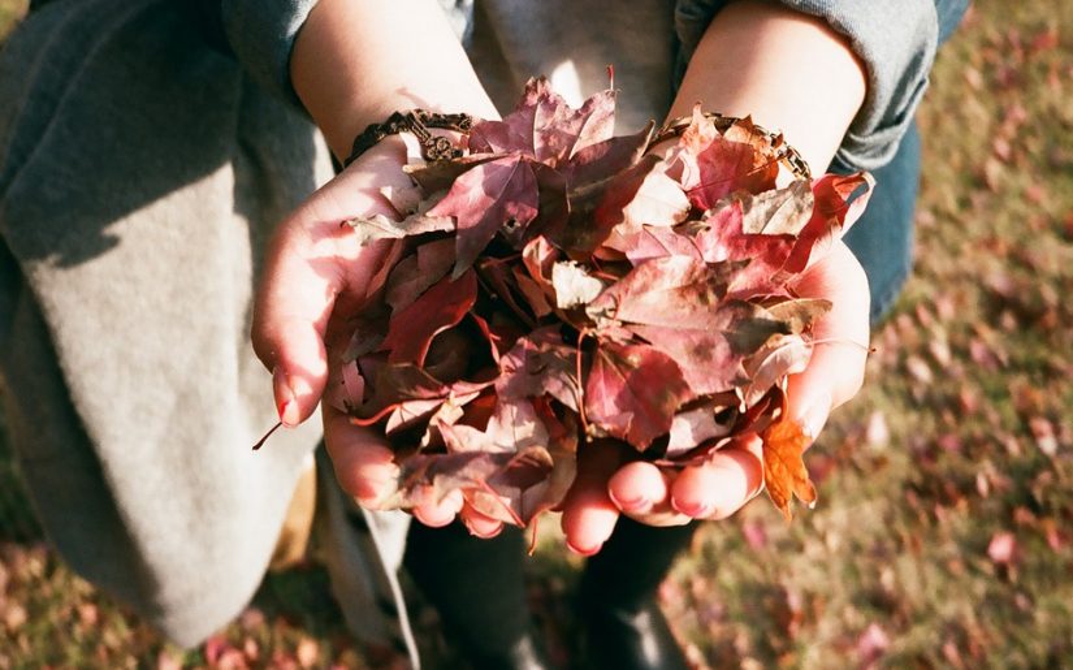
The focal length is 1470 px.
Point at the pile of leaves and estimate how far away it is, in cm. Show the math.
Location: (591, 305)
Endpoints: (329, 390), (856, 215)
Span in the image = sqrt((856 - 329)^2 + (390 - 215)^2) = 555 px
Physical span ≈ 20.3 cm
Depth = focal length * physical span / span in the image = 1470 * 20.3 / 555 = 53.8 cm
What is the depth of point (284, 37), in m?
0.62
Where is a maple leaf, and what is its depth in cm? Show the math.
Location: (689, 316)
Endpoints: (611, 285), (755, 348)
Span in the image = sqrt((755 - 611)^2 + (348 - 285)^2) = 157 px
Physical span ≈ 5.6 cm
Depth = focal length * physical span / span in the image = 1470 * 5.6 / 157 = 52.4 cm
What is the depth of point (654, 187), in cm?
53.6
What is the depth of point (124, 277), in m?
0.72
